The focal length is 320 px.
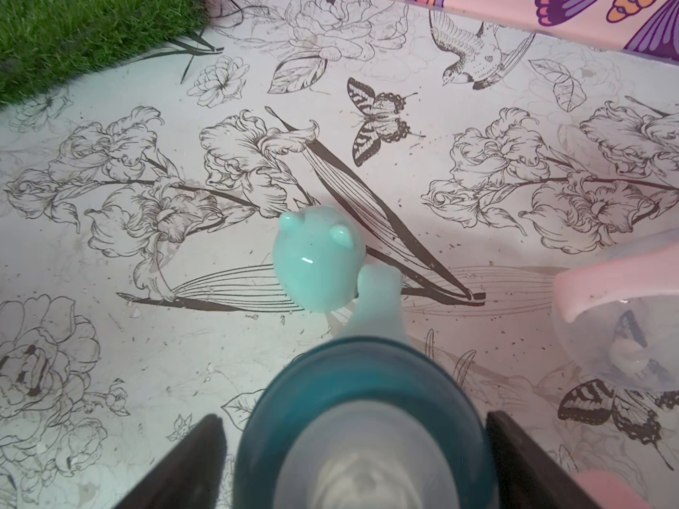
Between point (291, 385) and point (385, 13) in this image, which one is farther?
point (385, 13)

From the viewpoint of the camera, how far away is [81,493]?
21.0 cm

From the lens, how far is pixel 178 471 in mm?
76

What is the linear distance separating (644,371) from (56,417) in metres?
0.39

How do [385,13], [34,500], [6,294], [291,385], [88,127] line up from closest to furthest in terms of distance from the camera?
[291,385] → [34,500] → [6,294] → [88,127] → [385,13]

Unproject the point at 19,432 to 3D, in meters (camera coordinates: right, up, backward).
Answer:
(-0.212, -0.110, -0.226)

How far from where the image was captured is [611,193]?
25.4 cm

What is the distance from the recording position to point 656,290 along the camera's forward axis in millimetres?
122

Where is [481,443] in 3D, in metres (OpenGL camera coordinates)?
(0.036, -0.044, -0.081)

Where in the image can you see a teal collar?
(363, 379)

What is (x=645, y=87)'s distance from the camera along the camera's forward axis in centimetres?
29.0

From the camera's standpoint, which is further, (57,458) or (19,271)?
(19,271)

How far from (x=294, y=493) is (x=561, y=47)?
0.41 metres

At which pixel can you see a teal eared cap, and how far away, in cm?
(319, 260), 20.2 cm

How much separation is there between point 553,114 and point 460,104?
3.28 inches

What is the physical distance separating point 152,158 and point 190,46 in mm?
135

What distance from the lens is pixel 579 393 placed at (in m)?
0.21

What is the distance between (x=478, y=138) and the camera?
0.927 ft

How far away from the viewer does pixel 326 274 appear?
204 mm
